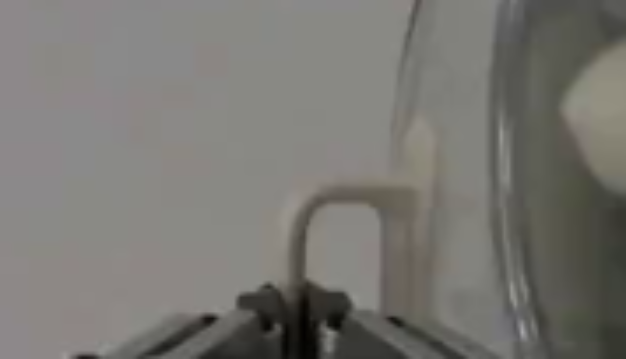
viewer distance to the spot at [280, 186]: 551 mm
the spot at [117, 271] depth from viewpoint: 557 mm
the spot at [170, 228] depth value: 554 mm
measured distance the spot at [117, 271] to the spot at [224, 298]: 91 mm
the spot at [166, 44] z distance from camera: 526 mm
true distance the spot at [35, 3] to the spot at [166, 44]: 108 mm
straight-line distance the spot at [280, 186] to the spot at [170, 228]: 96 mm
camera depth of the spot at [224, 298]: 565 mm
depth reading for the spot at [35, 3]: 512 mm
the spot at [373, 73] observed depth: 540 mm
